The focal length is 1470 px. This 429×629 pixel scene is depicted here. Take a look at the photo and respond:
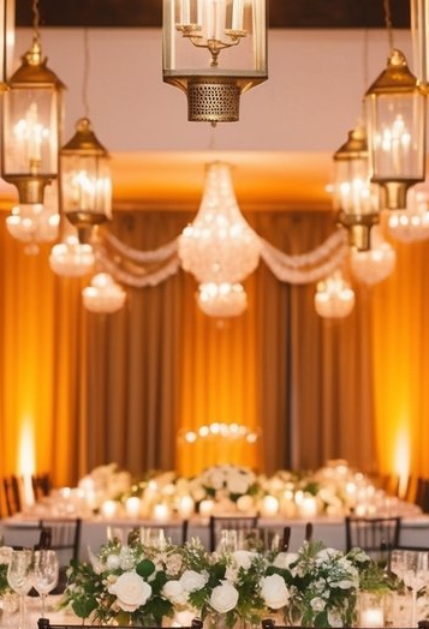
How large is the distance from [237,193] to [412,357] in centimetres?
271

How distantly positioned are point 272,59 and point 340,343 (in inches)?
204

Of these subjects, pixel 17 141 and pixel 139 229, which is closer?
pixel 17 141

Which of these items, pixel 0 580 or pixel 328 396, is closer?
pixel 0 580

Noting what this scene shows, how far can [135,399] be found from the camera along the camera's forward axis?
15541 mm

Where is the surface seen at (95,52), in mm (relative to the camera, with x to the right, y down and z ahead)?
(-890, -1964, 10964)

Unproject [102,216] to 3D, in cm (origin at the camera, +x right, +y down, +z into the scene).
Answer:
(-61, -54, 806)

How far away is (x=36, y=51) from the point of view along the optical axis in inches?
266

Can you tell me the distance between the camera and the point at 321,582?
4971 mm

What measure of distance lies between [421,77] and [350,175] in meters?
3.27

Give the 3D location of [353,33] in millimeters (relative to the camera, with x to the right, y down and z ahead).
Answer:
(1045, -2112, 10971)

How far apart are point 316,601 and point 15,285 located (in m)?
11.0

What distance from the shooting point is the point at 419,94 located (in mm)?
6708

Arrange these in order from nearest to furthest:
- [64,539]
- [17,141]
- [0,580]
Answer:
[0,580], [17,141], [64,539]

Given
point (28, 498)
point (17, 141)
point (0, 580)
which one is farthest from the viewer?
point (28, 498)

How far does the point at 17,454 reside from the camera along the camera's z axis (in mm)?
15536

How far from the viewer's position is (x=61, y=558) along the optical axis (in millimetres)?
9506

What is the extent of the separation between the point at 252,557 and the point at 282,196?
987cm

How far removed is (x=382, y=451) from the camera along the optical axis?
1554 cm

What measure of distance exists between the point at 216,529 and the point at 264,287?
22.4ft

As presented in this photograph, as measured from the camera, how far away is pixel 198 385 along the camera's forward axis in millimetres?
15603

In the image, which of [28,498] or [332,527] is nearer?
[332,527]

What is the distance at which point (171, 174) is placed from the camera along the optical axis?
13.1 metres
